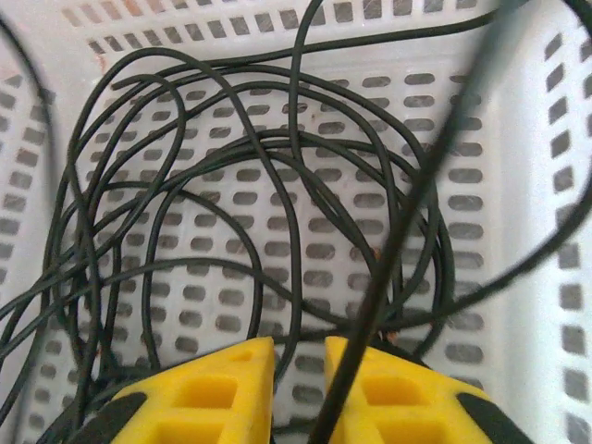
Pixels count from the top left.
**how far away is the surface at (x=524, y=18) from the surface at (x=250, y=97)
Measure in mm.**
Roughly 96 mm

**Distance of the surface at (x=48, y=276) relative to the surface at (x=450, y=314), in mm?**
Roughly 154 mm

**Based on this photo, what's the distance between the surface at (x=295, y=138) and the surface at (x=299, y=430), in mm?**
Roughly 95 mm

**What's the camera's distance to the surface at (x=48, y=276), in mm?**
Roughly 149 mm

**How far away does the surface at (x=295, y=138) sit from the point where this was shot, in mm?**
Roughly 127 mm

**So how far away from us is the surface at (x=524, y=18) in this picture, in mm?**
Roughly 104 mm

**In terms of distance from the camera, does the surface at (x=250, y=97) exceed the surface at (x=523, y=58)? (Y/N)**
Y

